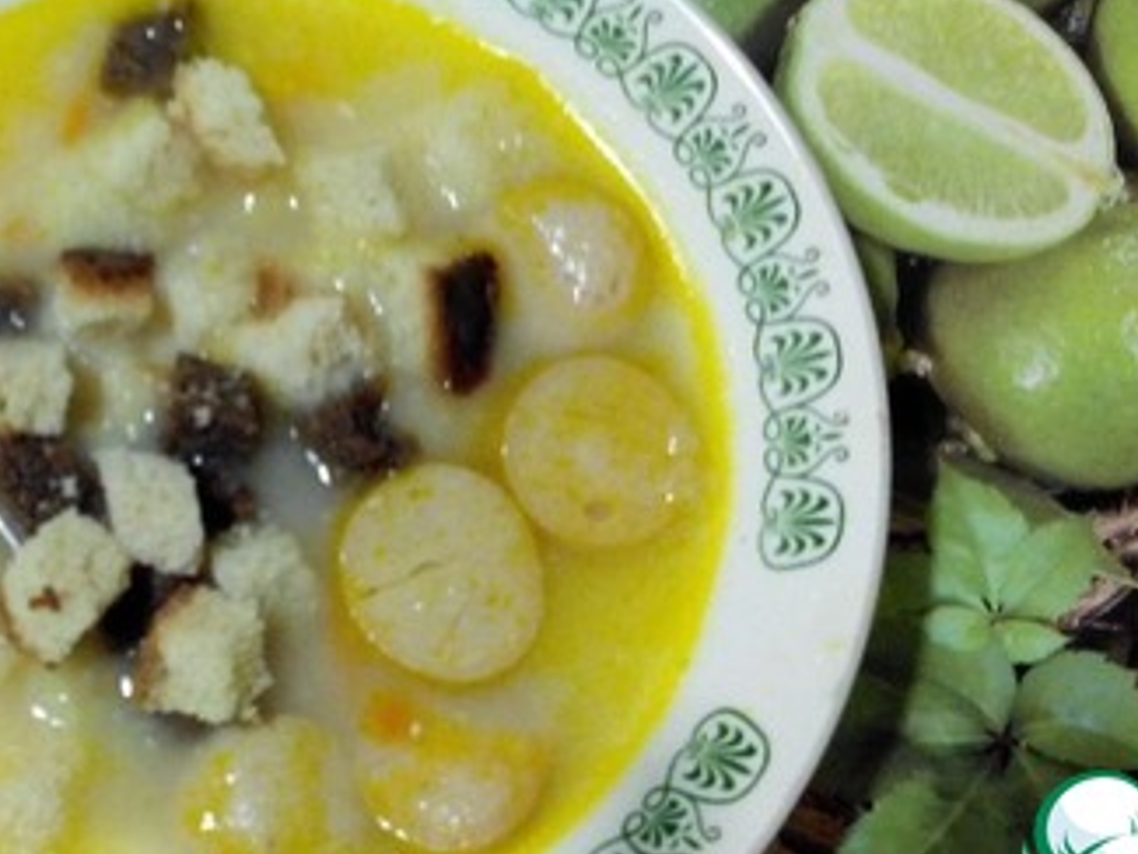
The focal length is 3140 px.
The vector from the spot at pixel 702,715 to the soup located at 215,467 has a length of 0.09 m.
The depth of the dark browned crouton located at 463,320 is 0.52 m.
The soup lies at roughly 0.52 m from the camera.
The camera sees the spot at pixel 561,341 at a depth of 0.53 m.
